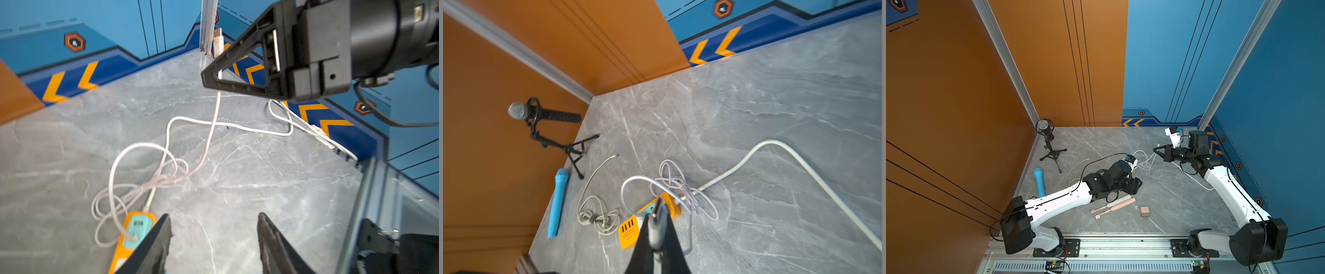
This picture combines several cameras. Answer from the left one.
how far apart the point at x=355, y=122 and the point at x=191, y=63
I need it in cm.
57.3 cm

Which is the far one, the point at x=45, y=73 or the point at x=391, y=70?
the point at x=45, y=73

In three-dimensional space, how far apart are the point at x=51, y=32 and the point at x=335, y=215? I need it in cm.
75.7 cm

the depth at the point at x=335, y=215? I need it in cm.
35.8 cm

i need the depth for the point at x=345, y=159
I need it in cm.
45.9 cm

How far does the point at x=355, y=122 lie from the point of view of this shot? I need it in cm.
46.0 cm

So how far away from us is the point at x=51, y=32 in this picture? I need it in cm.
34.4 cm

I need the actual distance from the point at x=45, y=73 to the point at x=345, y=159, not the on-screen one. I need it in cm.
83.9 cm

